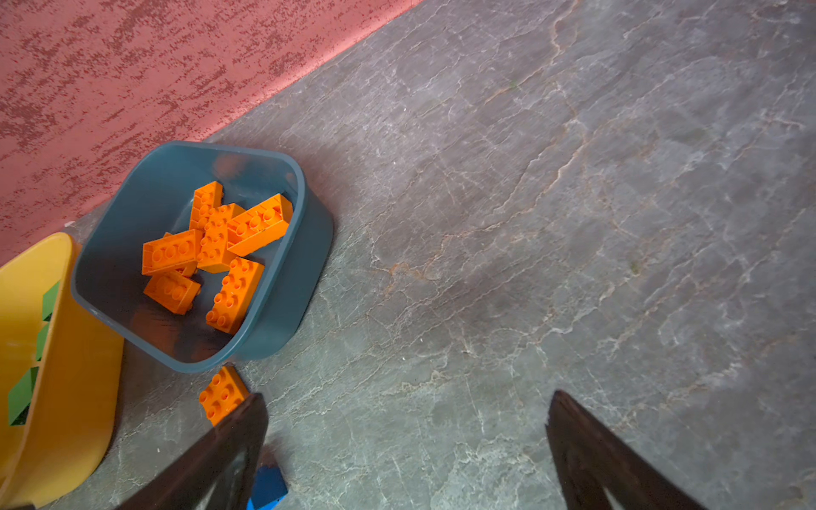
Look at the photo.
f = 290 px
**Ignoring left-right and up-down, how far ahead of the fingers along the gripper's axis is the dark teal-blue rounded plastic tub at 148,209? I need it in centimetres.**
Approx. 24.2 cm

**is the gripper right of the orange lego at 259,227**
Yep

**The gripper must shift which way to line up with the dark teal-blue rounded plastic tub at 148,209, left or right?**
Left

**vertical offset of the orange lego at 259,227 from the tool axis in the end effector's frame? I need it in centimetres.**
2.0 cm down

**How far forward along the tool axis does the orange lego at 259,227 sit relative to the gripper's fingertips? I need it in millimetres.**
Approx. 194 mm

